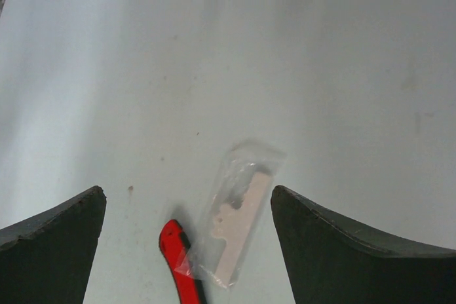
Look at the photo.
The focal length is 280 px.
1. Give the along-axis distance from the fingertip plane to the black-and-red utility knife at pixel <173, 242>.
0.067 m
2. which way to nudge the arm for the black-and-red utility knife at pixel <173, 242>, left or right
left
